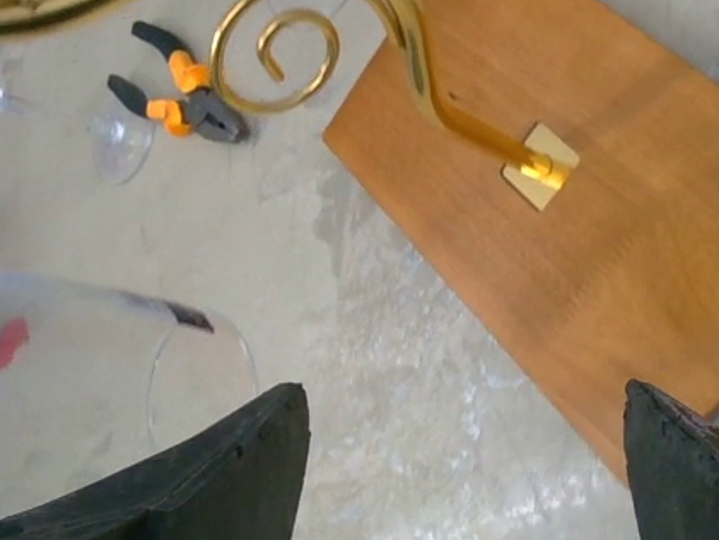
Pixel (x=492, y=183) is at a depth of 28.6 cm.
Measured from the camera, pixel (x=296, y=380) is 37.9 cm away.
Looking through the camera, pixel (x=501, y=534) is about 28.9 cm away.
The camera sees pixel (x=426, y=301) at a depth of 32.8 cm.
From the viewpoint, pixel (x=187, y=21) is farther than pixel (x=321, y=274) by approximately 10.7 cm.
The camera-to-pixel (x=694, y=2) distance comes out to 25.8 cm.
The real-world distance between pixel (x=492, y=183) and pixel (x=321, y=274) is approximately 11.9 cm.
